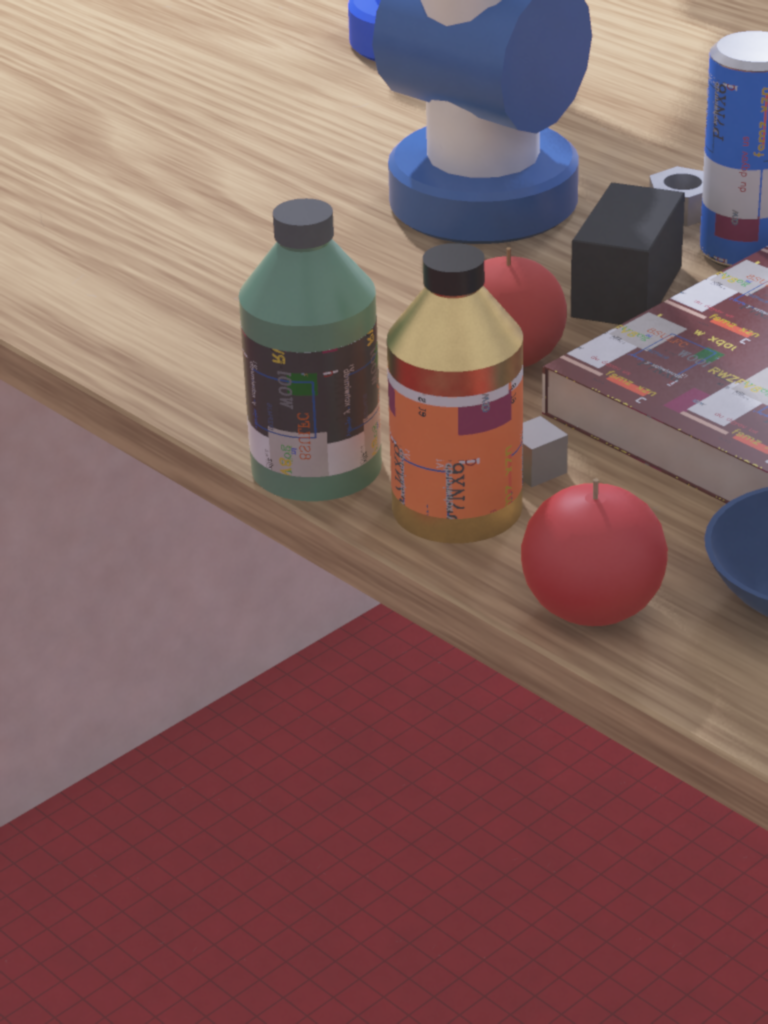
How far away does the cube at (543, 451) sit from the point where this was shot?
a: 0.81 m b: 1.20 m c: 0.54 m
b

please estimate depth for the bottle at (310, 361)
a: 1.16 m b: 0.57 m
a

How far off is point (246, 344) from whoever took this picture?
a: 11.13 m b: 1.17 m c: 2.49 m d: 5.26 m
b

What distance separates the box at (626, 253) from the camera?
a: 1.32 m b: 0.76 m c: 2.29 m d: 3.98 m
a

So how far away from us is point (688, 23) in this picture?
a: 1.73 m b: 3.04 m c: 5.36 m
a

Report the depth value at point (675, 223).
a: 1.37 m b: 2.78 m
a

